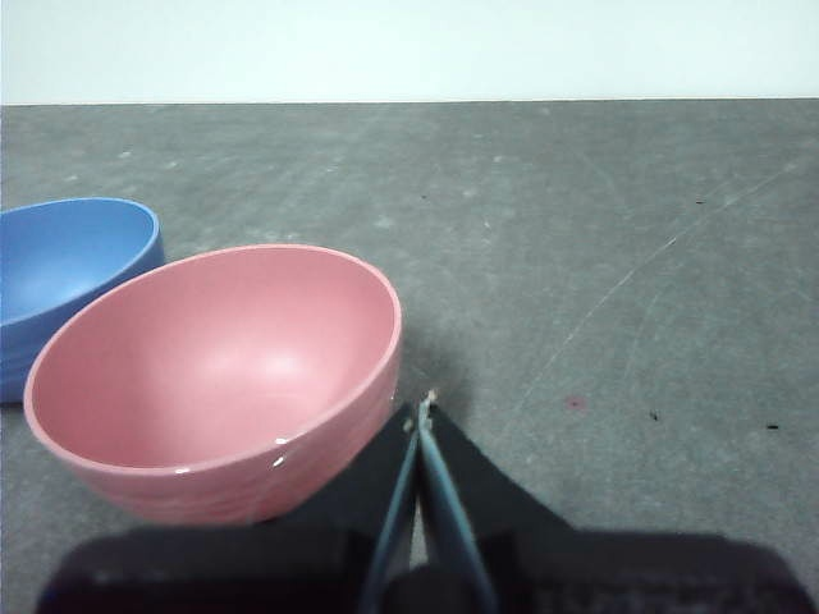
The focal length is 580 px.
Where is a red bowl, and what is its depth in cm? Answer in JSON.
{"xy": [206, 395], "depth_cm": 28.1}
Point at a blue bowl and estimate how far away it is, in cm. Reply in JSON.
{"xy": [74, 248], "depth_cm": 38.2}
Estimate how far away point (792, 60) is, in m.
0.666
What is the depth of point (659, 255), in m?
0.409
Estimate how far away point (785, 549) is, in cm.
22.6
